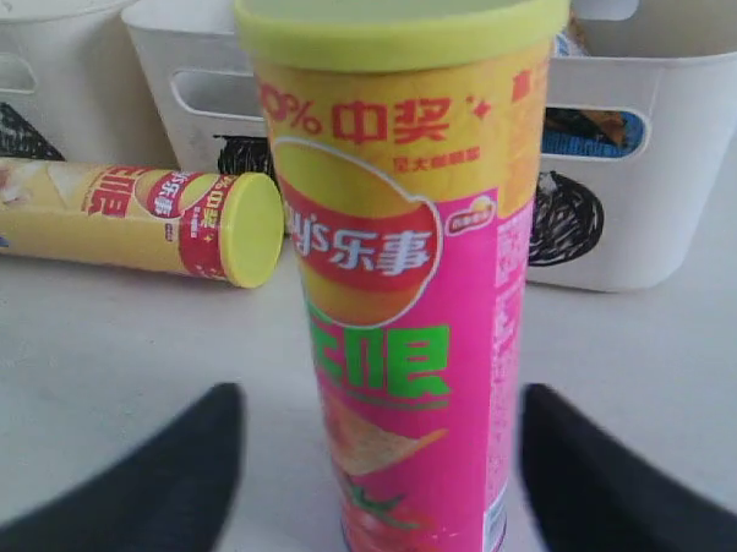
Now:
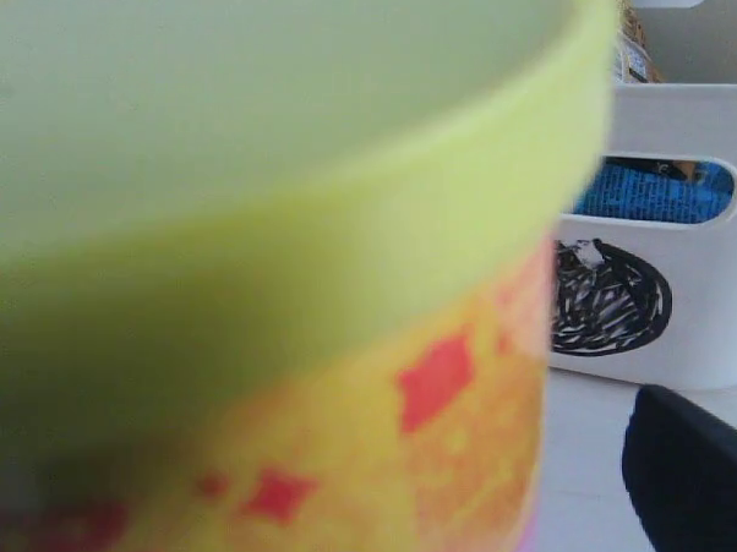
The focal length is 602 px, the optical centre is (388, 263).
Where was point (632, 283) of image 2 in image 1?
[576, 205]
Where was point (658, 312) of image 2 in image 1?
[593, 227]
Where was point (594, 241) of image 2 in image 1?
[551, 173]
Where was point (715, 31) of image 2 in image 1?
[639, 38]
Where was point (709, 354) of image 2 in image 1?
[629, 260]
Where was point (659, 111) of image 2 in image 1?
[595, 76]
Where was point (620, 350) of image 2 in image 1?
[567, 259]
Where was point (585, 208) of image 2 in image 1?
[545, 151]
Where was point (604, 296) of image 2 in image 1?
[556, 216]
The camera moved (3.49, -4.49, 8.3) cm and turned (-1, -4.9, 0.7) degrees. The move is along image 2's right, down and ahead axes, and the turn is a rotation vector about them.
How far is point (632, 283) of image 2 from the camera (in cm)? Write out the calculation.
Match in image 1: (576, 205)
Lens distortion: small
Corrected for the turn = (576, 205) rotated by (1, 4.9, -0.7) degrees = (634, 190)
Disparity in y = 190 − 283 = -93 px
Pixels from centre = 190 − 263 = -73 px
Depth = (focal length × move down − pixels from centre × move ahead) / disparity = (602 × (-4.49) − (-73) × 8.3) / (-93) = (-2702.98 − (-605.9)) / (-93) = -2097.08 / (-93) = 22.5 cm
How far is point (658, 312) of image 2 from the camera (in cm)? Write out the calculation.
Match in image 1: (593, 227)
Lens distortion: small
Corrected for the turn = (593, 227) rotated by (1, 4.9, -0.7) degrees = (652, 212)
Disparity in y = 212 − 312 = -100 px
Pixels from centre = 212 − 263 = -51 px
Depth = (focal length × move down − pixels from centre × move ahead) / disparity = (602 × (-4.49) − (-51) × 8.3) / (-100) = (-2702.98 − (-423.3)) / (-100) = -2279.68 / (-100) = 22.8 cm
